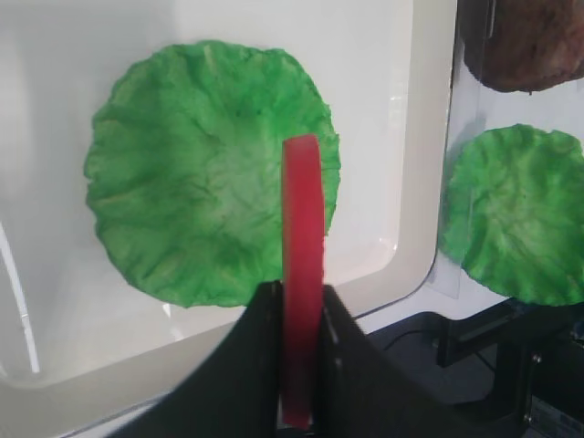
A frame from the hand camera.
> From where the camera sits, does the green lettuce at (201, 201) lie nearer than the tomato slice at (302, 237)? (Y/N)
N.
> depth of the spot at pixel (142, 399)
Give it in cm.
I'd estimate 20.3cm.
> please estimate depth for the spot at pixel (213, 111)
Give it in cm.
Close to 18.9cm.
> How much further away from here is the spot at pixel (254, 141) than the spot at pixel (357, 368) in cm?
Looks like 12.6cm.
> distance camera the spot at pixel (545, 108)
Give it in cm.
The camera is 35.2cm from the spot at pixel (545, 108).
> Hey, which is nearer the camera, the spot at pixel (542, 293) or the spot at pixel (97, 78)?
That's the spot at pixel (97, 78).
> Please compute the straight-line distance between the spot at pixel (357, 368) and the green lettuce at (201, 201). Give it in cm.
It comes to 13.1cm.
